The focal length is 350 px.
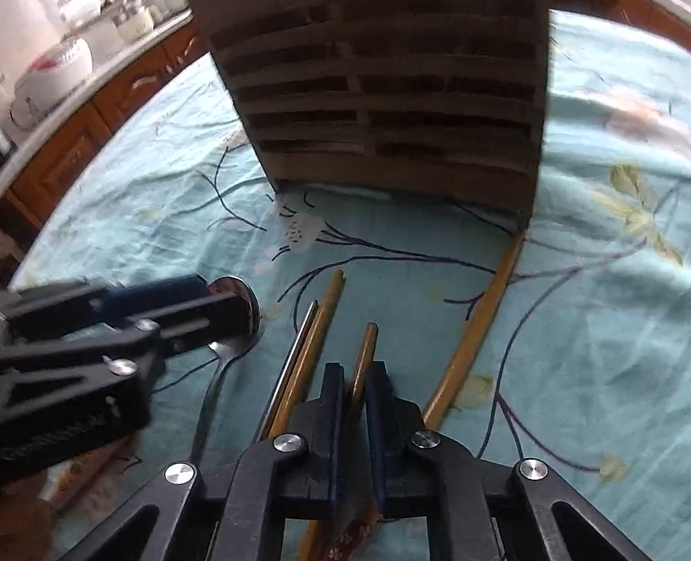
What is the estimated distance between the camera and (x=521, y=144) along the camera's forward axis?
0.340 ft

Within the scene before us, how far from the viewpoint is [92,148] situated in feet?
2.49

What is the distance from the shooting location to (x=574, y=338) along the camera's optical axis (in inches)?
4.06

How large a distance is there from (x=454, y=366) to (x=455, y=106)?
0.09 m

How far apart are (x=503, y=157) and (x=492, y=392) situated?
0.266 ft

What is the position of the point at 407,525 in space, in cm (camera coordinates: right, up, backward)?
(1.9, -7.4, -8.7)

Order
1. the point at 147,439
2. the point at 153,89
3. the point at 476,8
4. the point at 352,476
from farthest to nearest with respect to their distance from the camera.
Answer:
1. the point at 153,89
2. the point at 147,439
3. the point at 352,476
4. the point at 476,8

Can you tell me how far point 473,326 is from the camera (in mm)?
115

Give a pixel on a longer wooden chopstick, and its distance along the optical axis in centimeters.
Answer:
[323, 325], 13.2 centimeters

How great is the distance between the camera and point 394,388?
11.3cm

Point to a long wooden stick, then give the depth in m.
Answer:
[480,325], 0.115 m

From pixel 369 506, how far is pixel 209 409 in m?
0.07

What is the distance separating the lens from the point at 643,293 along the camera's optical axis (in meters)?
0.10

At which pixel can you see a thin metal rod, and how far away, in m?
(294, 353), 0.128 m

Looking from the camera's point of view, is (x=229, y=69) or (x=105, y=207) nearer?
(x=229, y=69)

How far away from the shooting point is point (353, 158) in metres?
0.14

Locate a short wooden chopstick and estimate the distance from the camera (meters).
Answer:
[365,347], 0.122 meters

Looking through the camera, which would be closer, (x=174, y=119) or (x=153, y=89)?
(x=174, y=119)

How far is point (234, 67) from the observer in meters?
0.12

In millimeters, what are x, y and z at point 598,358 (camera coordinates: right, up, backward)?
(87, -27, -96)

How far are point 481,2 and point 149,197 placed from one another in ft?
0.78
